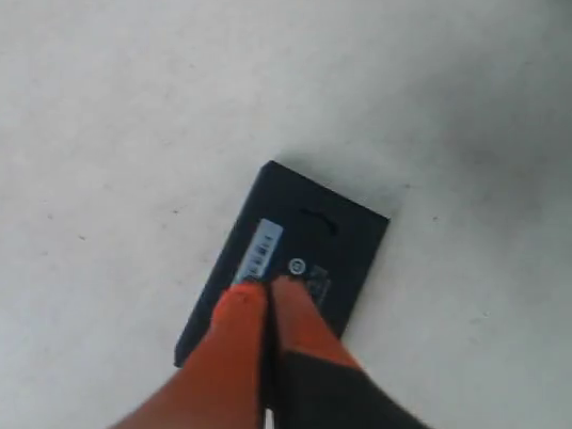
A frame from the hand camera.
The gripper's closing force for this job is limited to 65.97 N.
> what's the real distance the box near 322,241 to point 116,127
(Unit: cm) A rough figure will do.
9 cm
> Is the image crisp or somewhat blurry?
Somewhat blurry.
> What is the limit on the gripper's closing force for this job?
The gripper's closing force is limited to 65.97 N.
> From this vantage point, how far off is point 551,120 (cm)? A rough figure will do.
24 cm
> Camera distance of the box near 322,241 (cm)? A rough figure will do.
19 cm
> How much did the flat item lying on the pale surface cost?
Can't tell from the photo.
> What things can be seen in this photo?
A dark rectangular object with a pale label, orange and black gripper fingers, and a light speckled surface.
